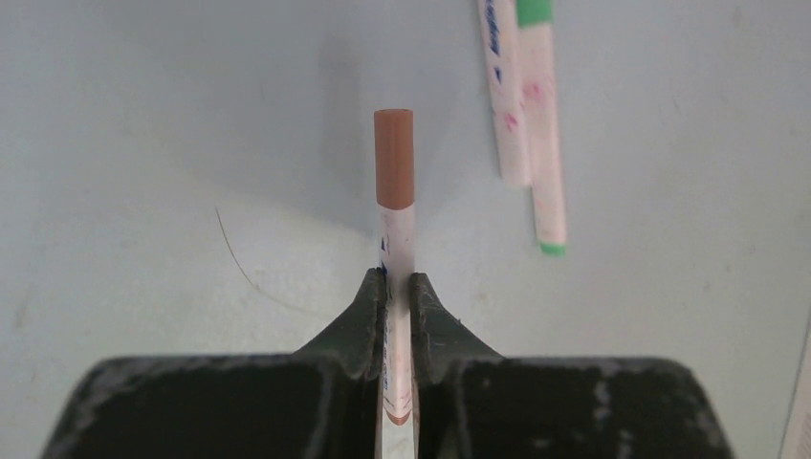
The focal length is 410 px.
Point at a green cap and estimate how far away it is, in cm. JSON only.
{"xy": [553, 249], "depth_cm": 17.8}
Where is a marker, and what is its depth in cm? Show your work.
Pixel: (538, 128)
Edge pixels: (527, 128), (558, 126)
Size in pixels = √((558 − 527)² + (128 − 126)²) = 31 px
True size ≈ 1.2 cm
Distance = focal length × true size ÷ size in pixels = 410 × 1.2 ÷ 31 = 15.9 cm
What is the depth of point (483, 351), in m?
0.081
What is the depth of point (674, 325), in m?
0.223
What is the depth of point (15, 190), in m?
0.130
